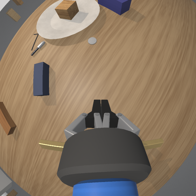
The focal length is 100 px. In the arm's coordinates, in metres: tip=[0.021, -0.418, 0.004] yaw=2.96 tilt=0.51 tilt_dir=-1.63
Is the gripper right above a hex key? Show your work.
Hex key: at (35, 40)
Spot straight below the gripper: (101, 102)
Error right in the image ≈ -0.200 m
Error up in the image ≈ 0.184 m
Image right, in the arm's axes = (cos(yaw), sin(yaw)) = (cos(2.96), sin(2.96)) = (-0.984, 0.181)
Image up, in the arm's axes = (-sin(yaw), cos(yaw)) = (-0.181, -0.984)
Move = error right × image right + error up × image up = -0.200 × (-0.984, 0.181) + 0.184 × (-0.181, -0.984) = (0.163, -0.217) m
Goal = tip + move = (0.021, -0.418) + (0.163, -0.217) = (0.184, -0.635) m
Length of the move = √(0.163² + (-0.217)²) = 0.271 m
Lined up (within 0.02 m)? 0.271 ≥ 0.02, so no
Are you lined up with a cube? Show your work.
Cube: at (67, 9)
Spot straight below the gripper: (101, 102)
Error right in the image ≈ -0.084 m
Error up in the image ≈ 0.237 m
Image right, in the arm's axes = (cos(yaw), sin(yaw)) = (cos(2.96), sin(2.96)) = (-0.984, 0.181)
Image up, in the arm's axes = (-sin(yaw), cos(yaw)) = (-0.181, -0.984)
Move = error right × image right + error up × image up = -0.084 × (-0.984, 0.181) + 0.237 × (-0.181, -0.984) = (0.040, -0.248) m
Goal = tip + move = (0.021, -0.418) + (0.040, -0.248) = (0.061, -0.666) m
Length of the move = √(0.040² + (-0.248)²) = 0.251 m
Lined up (within 0.02 m)? 0.251 ≥ 0.02, so no
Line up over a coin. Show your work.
Coin: at (92, 40)
Spot straight below the gripper: (101, 102)
Error right in the image ≈ -0.023 m
Error up in the image ≈ 0.151 m
Image right, in the arm's axes = (cos(yaw), sin(yaw)) = (cos(2.96), sin(2.96)) = (-0.984, 0.181)
Image up, in the arm's axes = (-sin(yaw), cos(yaw)) = (-0.181, -0.984)
Move = error right × image right + error up × image up = -0.023 × (-0.984, 0.181) + 0.151 × (-0.181, -0.984) = (-0.005, -0.153) m
Goal = tip + move = (0.021, -0.418) + (-0.005, -0.153) = (0.016, -0.571) m
Length of the move = √((-0.005)² + (-0.153)²) = 0.153 m
Already lined up (within 0.02 m)? 0.153 ≥ 0.02, so no
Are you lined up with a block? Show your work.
Block: at (41, 79)
Spot straight below the gripper: (101, 102)
Error right in the image ≈ -0.133 m
Error up in the image ≈ 0.051 m
Image right, in the arm's axes = (cos(yaw), sin(yaw)) = (cos(2.96), sin(2.96)) = (-0.984, 0.181)
Image up, in the arm's axes = (-sin(yaw), cos(yaw)) = (-0.181, -0.984)
Move = error right × image right + error up × image up = -0.133 × (-0.984, 0.181) + 0.051 × (-0.181, -0.984) = (0.122, -0.074) m
Goal = tip + move = (0.021, -0.418) + (0.122, -0.074) = (0.143, -0.492) m
Length of the move = √(0.122² + (-0.074)²) = 0.143 m
Lined up (within 0.02 m)? 0.143 ≥ 0.02, so no
